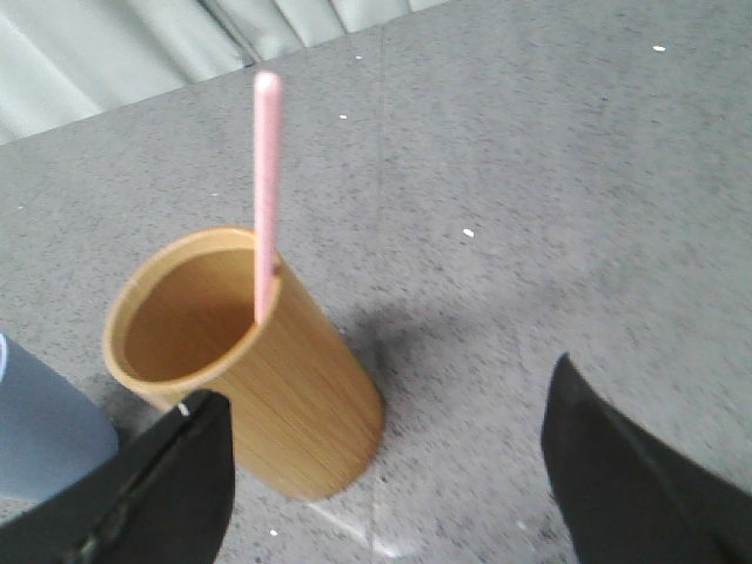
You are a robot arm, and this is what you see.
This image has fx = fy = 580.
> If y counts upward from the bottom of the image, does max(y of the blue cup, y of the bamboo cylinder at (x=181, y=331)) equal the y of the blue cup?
No.
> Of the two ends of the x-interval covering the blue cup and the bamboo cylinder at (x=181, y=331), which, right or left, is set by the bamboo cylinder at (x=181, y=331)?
Right.
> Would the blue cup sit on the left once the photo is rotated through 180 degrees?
No.
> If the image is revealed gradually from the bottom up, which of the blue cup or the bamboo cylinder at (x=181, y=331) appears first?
The blue cup.
